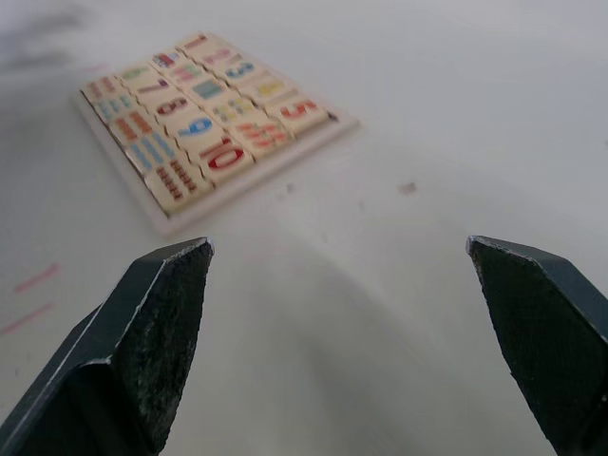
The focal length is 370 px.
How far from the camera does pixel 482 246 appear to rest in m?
0.094

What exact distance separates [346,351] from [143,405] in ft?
0.262

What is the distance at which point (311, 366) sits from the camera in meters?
0.126

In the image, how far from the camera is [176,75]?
287 millimetres

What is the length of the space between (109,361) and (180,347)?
2.3 centimetres

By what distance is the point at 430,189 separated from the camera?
0.174 metres

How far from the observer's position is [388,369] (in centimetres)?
12.0

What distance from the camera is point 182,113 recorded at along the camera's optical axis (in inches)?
9.66

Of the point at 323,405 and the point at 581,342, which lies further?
the point at 323,405

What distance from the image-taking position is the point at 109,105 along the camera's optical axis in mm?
271

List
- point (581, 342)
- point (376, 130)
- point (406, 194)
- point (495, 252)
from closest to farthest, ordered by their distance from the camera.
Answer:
point (581, 342), point (495, 252), point (406, 194), point (376, 130)

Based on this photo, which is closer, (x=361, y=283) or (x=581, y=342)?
(x=581, y=342)

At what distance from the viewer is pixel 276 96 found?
0.244 meters

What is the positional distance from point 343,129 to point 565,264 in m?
0.158

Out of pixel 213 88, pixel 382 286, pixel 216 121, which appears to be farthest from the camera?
pixel 213 88

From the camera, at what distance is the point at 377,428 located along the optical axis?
105 mm

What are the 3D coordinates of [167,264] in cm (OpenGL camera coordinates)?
(-2.7, -0.8, -7.3)

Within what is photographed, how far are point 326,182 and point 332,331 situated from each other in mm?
80

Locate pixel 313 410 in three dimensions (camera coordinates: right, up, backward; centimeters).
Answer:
(0.2, -5.8, -11.5)

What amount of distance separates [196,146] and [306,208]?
0.277 feet

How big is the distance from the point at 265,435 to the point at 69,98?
30.8 centimetres

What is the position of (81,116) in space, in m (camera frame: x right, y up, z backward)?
(-0.167, 0.080, -0.271)

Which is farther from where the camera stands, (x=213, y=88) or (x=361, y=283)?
(x=213, y=88)
